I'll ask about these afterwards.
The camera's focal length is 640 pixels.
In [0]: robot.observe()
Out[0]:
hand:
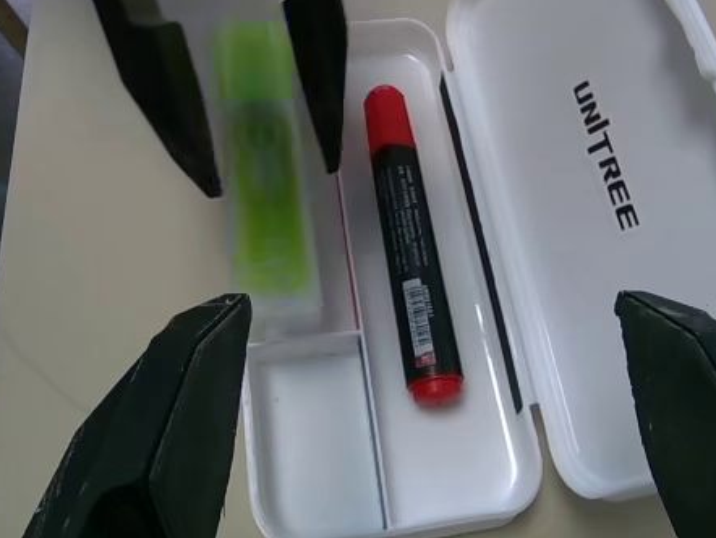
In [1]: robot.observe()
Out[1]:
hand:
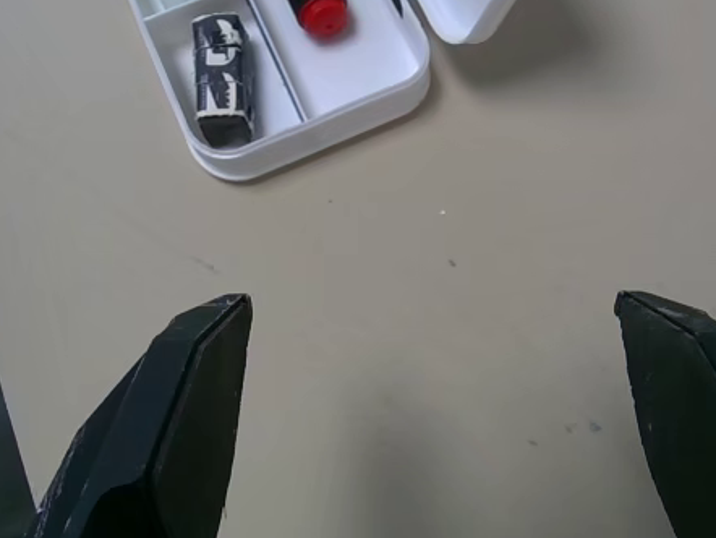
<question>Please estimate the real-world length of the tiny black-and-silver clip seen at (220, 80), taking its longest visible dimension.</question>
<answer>4.6 cm</answer>
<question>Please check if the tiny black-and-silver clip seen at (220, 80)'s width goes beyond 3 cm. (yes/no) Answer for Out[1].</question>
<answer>no</answer>
